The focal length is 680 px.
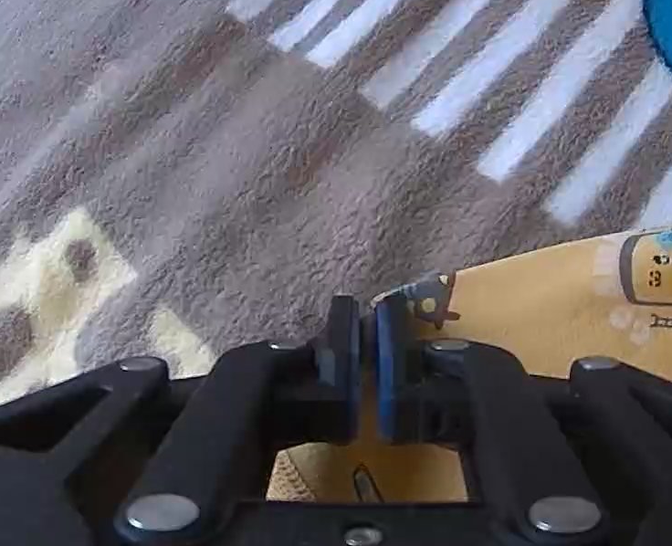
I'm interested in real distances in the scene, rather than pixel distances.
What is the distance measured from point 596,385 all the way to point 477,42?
5.14 inches

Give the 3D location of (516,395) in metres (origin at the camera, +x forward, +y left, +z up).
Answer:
(0.091, -0.024, -0.017)

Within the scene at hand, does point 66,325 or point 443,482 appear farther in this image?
point 66,325

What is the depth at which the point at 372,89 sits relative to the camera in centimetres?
19.3

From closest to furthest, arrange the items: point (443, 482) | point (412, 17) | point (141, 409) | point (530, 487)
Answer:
point (530, 487)
point (141, 409)
point (443, 482)
point (412, 17)

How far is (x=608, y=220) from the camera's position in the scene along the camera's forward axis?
157 millimetres

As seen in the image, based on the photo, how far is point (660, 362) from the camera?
0.441 feet

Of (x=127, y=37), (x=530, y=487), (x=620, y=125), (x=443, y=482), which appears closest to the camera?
(x=530, y=487)

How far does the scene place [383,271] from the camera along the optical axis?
0.551ft

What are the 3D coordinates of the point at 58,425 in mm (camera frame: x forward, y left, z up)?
(86, 37, -22)

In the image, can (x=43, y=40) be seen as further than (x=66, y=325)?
Yes

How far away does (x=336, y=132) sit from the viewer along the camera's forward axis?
0.620ft

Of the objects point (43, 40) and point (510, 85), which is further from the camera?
point (43, 40)

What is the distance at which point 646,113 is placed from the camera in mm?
165

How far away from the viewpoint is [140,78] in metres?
0.219

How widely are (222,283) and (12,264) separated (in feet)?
0.246

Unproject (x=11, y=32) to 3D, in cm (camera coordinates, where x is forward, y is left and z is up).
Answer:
(25.4, 14.0, 9.7)

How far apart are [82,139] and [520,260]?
0.147 metres

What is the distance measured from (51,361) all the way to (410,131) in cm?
12.0

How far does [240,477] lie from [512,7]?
0.559 ft

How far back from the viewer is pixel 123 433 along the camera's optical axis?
0.083 metres

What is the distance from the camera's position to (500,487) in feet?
0.228

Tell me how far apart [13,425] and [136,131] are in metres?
0.146
